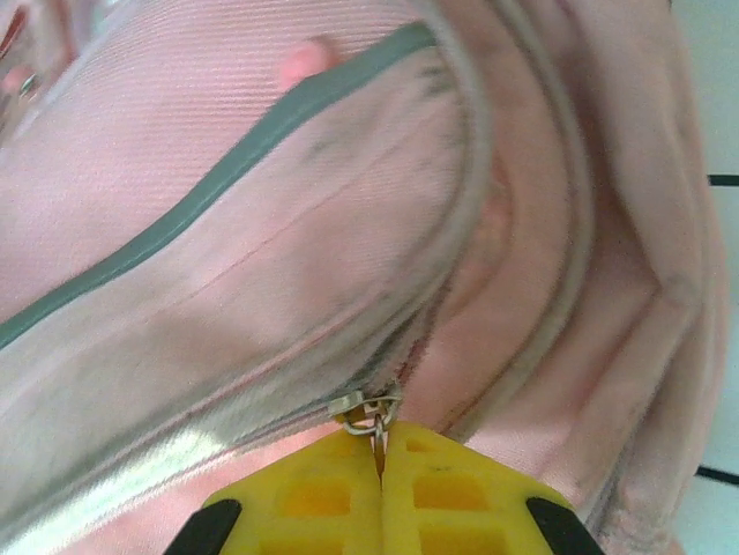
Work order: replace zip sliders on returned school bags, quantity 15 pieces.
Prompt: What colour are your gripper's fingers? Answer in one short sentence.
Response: My gripper's fingers are yellow.

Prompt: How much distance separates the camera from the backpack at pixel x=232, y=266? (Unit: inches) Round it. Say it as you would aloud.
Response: four inches

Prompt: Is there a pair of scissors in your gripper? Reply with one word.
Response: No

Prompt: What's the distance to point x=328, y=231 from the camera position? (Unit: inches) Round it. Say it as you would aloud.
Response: four inches

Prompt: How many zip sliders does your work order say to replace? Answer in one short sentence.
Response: The work order says to replace 15 pieces.

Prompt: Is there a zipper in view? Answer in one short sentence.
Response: Yes, there is a zipper in view.

